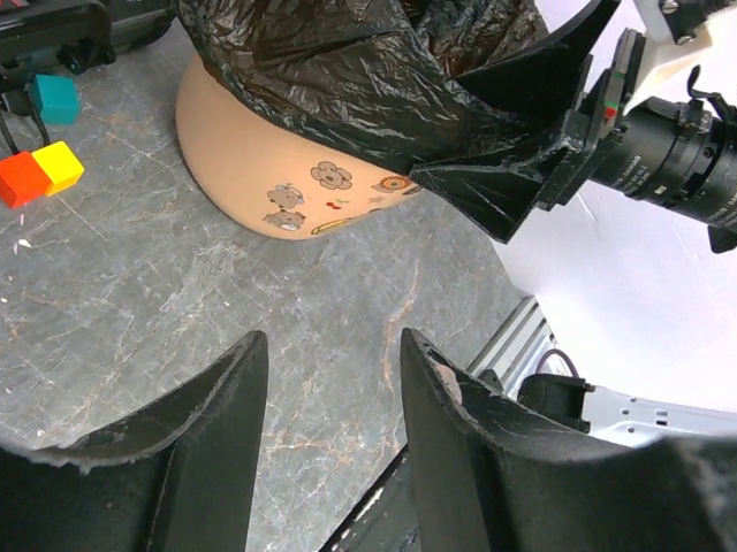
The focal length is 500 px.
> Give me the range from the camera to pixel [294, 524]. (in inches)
16.3 in
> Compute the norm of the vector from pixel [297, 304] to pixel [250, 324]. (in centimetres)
6.0 cm
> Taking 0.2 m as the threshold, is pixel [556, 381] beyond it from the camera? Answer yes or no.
yes
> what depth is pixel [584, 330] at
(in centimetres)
80.9 cm
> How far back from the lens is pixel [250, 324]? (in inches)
17.3 in
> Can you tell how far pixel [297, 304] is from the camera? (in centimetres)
48.4 cm
